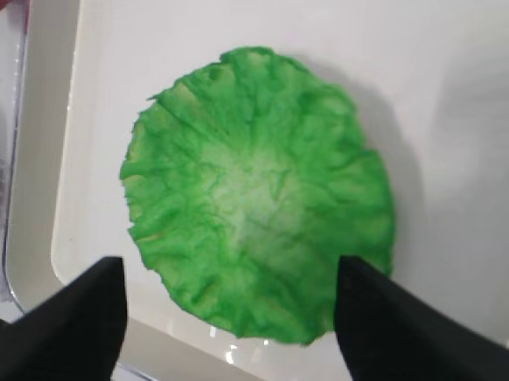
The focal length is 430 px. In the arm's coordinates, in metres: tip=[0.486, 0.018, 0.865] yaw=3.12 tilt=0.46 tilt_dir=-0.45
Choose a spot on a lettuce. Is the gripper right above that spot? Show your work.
Lettuce: pixel (255, 183)
Where the gripper would land: (283, 237)
Error right in the picture ~ -0.013 m
Error up in the picture ~ 0.020 m
Picture right, in the arm's axes = (cos(yaw), sin(yaw)) = (cos(3.12), sin(3.12)) = (-1.000, 0.022)
Picture up, in the arm's axes = (-sin(yaw), cos(yaw)) = (-0.022, -1.000)
Move = error right * picture right + error up * picture up = -0.013 * (-1.000, 0.022) + 0.020 * (-0.022, -1.000) = (0.013, -0.020) m
Target = tip + move = (0.486, 0.018) + (0.013, -0.020) = (0.499, -0.002) m
Length of the move = sqrt(0.013**2 + (-0.020)**2) = 0.024 m
Lined up (within 0.02 m)? 0.024 >= 0.02, so no
